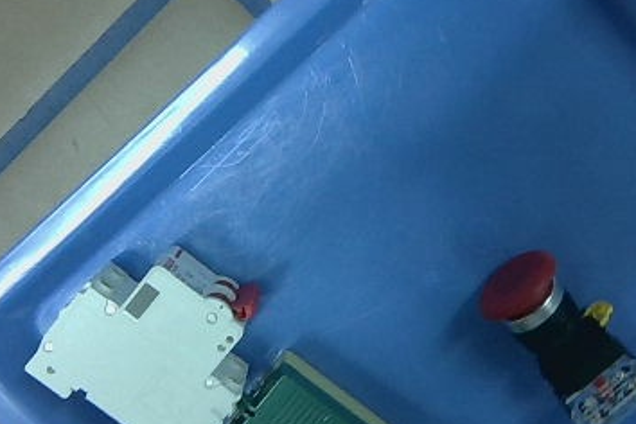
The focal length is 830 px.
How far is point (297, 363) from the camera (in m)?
0.354
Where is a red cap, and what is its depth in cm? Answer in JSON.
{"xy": [521, 284], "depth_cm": 34.3}
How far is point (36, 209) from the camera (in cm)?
34.6
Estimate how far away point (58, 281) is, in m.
0.334
